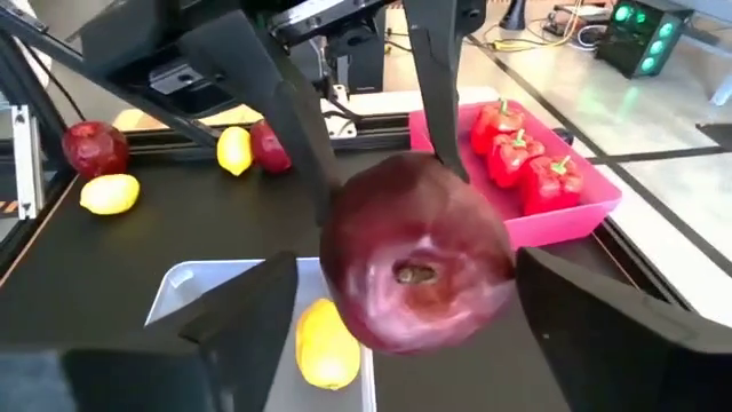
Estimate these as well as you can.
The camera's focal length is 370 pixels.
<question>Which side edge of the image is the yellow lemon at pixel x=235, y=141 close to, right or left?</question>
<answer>left</answer>
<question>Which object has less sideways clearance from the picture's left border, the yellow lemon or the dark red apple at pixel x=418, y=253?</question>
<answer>the yellow lemon</answer>
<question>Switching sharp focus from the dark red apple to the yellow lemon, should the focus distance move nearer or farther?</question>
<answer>farther</answer>
